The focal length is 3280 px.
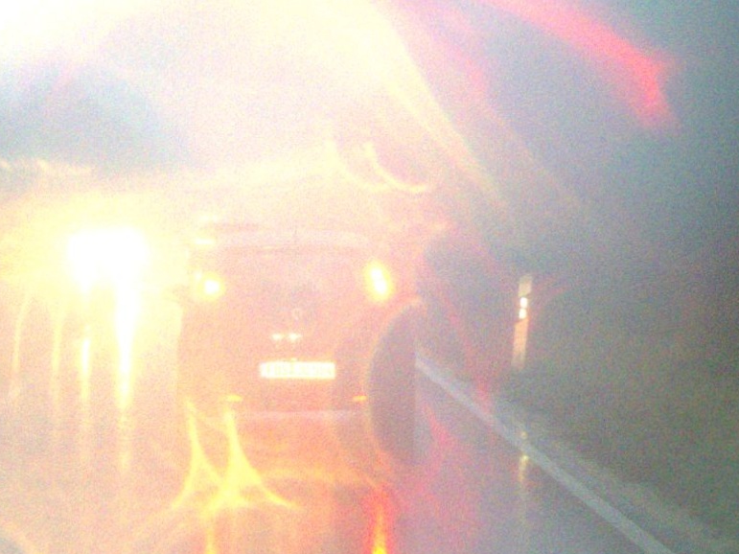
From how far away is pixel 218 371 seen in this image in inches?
858

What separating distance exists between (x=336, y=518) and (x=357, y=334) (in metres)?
1.22

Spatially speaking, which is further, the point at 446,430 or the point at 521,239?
the point at 521,239

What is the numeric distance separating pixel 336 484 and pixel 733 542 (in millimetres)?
6365

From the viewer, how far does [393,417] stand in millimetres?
21929

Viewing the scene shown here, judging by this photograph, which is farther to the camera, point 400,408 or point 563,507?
point 563,507

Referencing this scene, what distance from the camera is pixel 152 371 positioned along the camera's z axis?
863 inches

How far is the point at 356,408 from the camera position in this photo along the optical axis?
71.8 feet

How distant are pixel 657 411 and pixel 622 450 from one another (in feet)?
11.7

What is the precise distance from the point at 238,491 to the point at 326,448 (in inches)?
25.8

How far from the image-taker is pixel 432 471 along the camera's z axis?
21.8 meters

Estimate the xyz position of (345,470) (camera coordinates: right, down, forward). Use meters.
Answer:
(-0.16, 1.28, 21.85)

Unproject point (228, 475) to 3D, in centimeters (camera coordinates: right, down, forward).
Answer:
(-93, 130, 2165)

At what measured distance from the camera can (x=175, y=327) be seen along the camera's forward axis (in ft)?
71.7

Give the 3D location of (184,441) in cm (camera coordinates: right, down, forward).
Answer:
(-124, 109, 2188)

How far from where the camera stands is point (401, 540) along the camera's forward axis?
21.9 meters

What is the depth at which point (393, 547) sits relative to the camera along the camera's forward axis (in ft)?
72.1

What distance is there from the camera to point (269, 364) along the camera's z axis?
2189 cm

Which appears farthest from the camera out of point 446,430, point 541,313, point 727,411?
point 541,313

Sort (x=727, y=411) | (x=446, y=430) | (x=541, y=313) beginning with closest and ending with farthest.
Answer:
(x=446, y=430) < (x=727, y=411) < (x=541, y=313)

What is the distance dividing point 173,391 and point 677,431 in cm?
340

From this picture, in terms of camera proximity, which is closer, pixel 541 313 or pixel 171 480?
pixel 171 480

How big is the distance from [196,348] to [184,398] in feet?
1.14
